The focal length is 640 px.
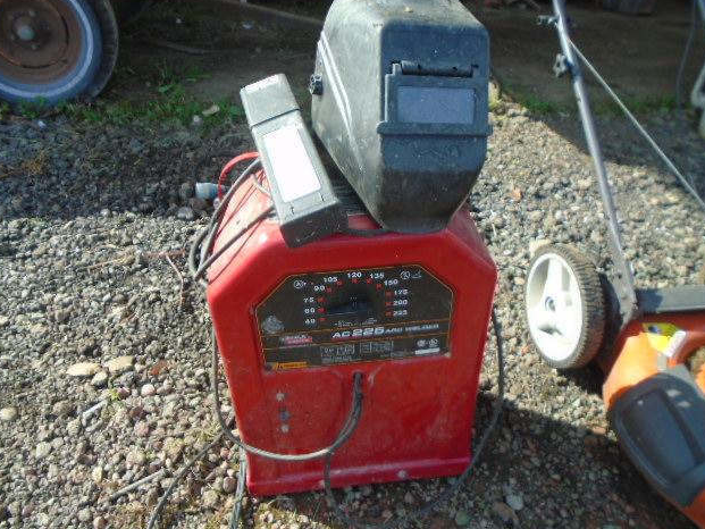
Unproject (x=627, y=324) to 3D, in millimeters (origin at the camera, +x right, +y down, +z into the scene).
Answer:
(896, 195, 2089)

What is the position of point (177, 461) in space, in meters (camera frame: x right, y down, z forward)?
(-0.60, 0.67, 2.18)

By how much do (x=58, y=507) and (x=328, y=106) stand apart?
1535mm

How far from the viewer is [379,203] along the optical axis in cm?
140

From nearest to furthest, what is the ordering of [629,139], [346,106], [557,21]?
[346,106]
[557,21]
[629,139]

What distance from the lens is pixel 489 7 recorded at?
5652 millimetres

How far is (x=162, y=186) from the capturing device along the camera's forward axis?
3282 millimetres

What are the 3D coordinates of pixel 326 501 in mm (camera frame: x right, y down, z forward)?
(-85, 771, 2078)

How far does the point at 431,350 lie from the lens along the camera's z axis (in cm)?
178

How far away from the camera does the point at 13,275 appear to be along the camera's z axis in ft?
9.24

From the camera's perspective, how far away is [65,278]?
9.21 feet

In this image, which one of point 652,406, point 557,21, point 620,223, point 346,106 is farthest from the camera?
point 620,223

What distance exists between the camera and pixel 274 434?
1.92 meters

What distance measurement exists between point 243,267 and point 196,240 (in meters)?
0.51

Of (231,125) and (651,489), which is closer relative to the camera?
(651,489)

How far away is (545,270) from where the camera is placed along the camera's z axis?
2.52 meters

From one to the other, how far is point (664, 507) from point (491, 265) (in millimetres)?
1132

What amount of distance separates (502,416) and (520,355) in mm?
312

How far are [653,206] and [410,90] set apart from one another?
2.56 metres

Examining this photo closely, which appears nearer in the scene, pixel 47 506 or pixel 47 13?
pixel 47 506

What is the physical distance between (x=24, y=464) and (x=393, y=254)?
1523mm

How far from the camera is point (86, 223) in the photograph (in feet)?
10.1

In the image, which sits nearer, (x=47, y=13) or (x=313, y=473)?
(x=313, y=473)
